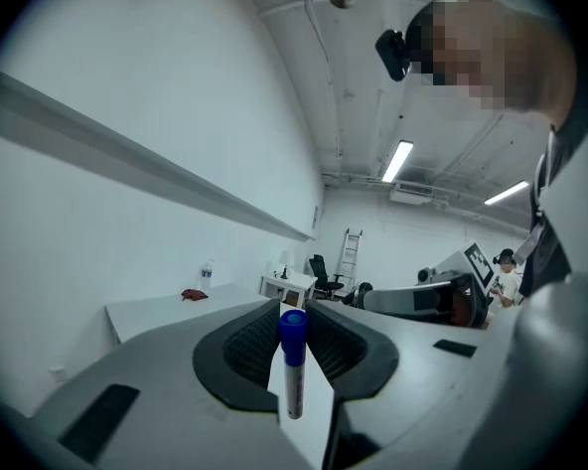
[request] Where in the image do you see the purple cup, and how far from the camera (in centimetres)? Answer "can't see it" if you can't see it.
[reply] can't see it
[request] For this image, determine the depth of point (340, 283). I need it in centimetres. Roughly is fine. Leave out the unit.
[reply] 313
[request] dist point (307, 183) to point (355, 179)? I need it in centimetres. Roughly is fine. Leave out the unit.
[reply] 176
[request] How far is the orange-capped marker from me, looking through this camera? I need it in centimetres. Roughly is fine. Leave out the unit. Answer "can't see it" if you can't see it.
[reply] can't see it
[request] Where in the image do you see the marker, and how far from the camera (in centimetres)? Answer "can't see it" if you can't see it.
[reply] (290, 359), 10 cm
